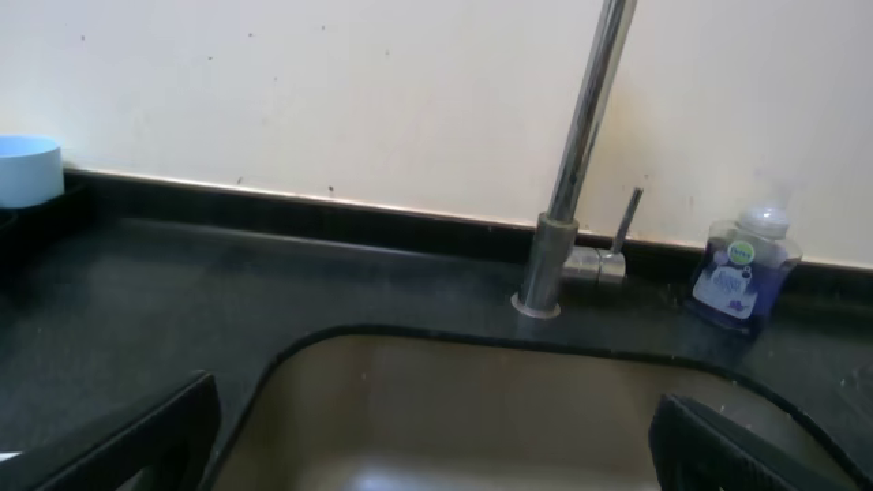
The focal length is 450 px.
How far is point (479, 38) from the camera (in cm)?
42.9
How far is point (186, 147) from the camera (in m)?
0.473
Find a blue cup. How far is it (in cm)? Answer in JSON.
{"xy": [32, 169], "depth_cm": 40.9}
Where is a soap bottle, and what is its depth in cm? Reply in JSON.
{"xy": [750, 261], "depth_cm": 43.2}
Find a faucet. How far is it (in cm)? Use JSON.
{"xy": [559, 261], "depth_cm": 41.3}
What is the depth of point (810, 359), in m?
0.430
